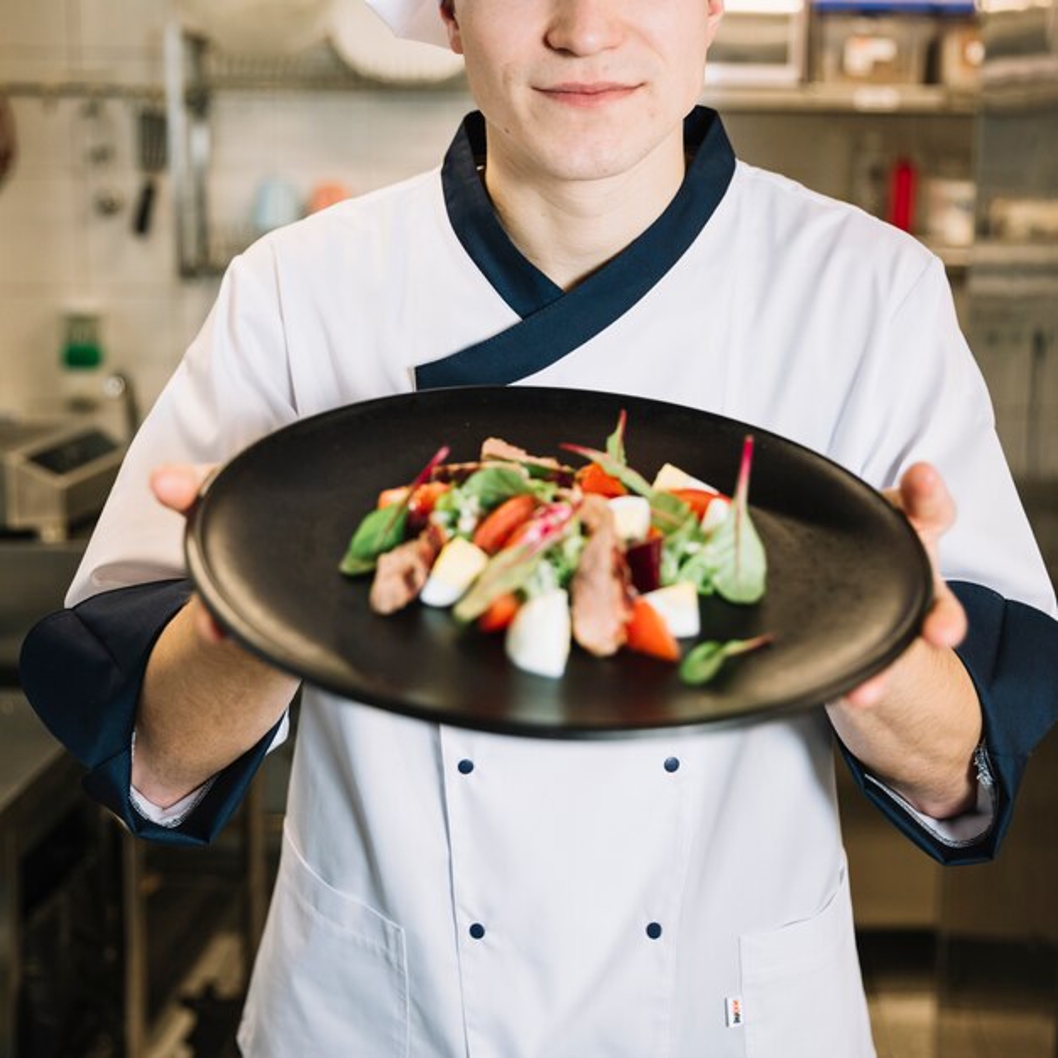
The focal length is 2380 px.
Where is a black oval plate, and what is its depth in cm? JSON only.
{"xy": [470, 671], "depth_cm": 93.3}
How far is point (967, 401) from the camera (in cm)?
119.1
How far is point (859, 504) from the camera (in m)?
1.03
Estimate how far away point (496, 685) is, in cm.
91.4
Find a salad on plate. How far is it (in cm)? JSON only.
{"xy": [567, 555], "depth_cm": 100.6}
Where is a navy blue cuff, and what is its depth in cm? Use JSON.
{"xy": [107, 698], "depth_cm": 115.0}
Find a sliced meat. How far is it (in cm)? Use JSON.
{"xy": [600, 583], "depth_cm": 96.5}
